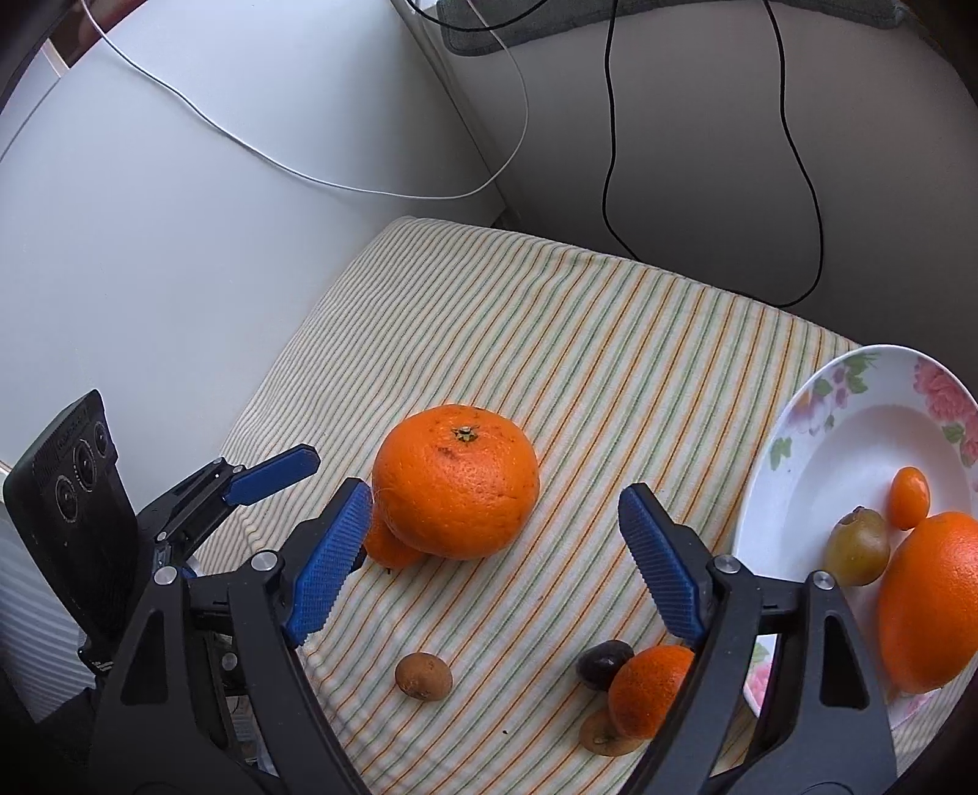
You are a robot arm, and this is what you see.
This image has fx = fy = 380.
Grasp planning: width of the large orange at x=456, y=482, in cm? 7 cm
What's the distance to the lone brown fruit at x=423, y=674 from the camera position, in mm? 128 mm
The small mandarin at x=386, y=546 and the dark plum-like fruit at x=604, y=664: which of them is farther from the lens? the small mandarin
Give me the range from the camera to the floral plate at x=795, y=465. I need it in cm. 11 cm
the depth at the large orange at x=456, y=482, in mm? 133 mm
